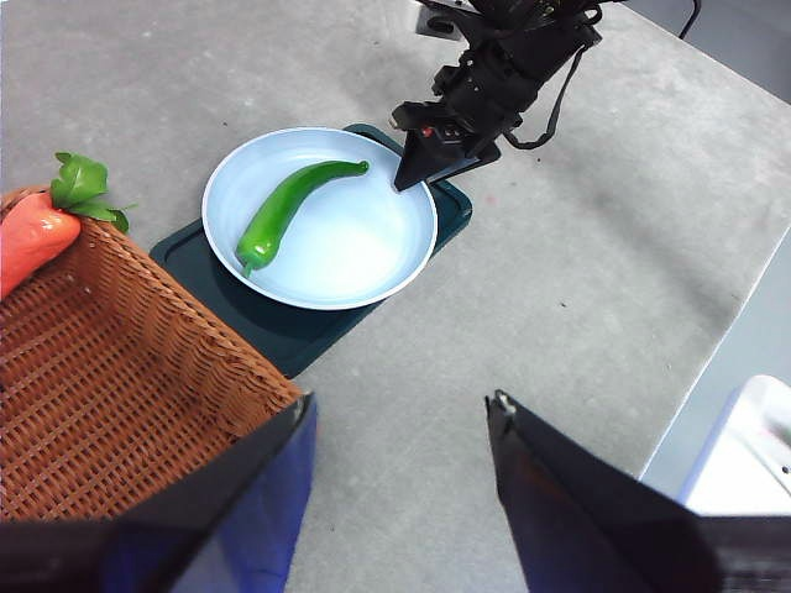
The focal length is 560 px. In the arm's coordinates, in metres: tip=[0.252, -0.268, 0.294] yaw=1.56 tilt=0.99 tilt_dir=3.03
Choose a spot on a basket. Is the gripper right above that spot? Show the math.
Basket: pixel (113, 371)
Going straight down, the gripper lands: below the picture
Offset right in the picture ≈ -0.169 m
Offset up in the picture ≈ 0.134 m
Picture right, in the arm's axes = (cos(yaw), sin(yaw)) = (cos(1.56), sin(1.56)) = (0.011, 1.000)
Picture up, in the arm's axes = (-sin(yaw), cos(yaw)) = (-1.000, 0.011)
Move = offset right * picture right + offset up * picture up = -0.169 * (0.011, 1.000) + 0.134 * (-1.000, 0.011) = (-0.136, -0.168) m
Goal = tip + move = (0.252, -0.268) + (-0.136, -0.168) = (0.116, -0.436) m
Length of the move = sqrt((-0.136)^2 + (-0.168)^2) = 0.216 m
Lined up (within 0.02 m)? 0.216 >= 0.02, so no
